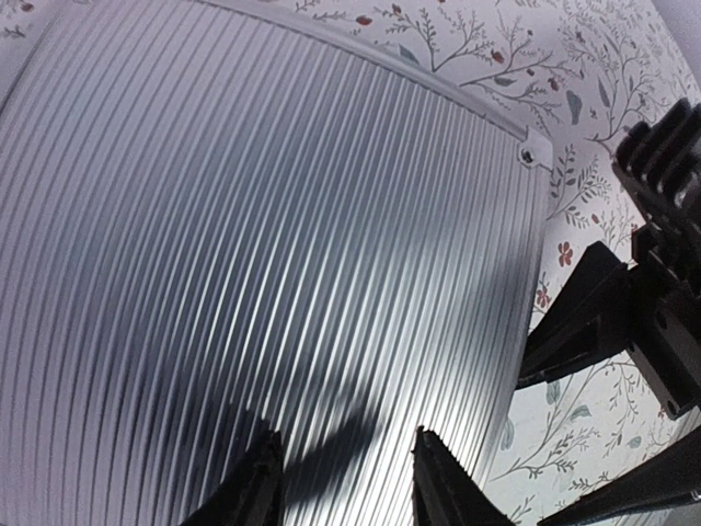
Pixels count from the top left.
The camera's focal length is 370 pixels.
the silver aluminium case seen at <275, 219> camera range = 9.9cm
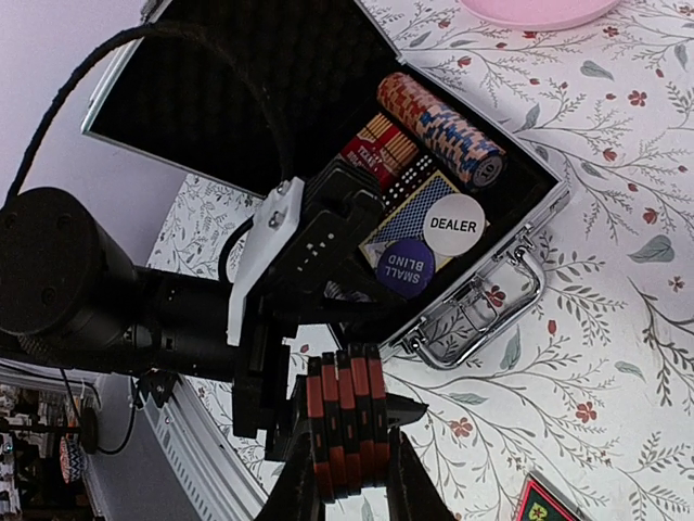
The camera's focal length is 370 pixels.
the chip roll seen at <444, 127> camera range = 26.0cm
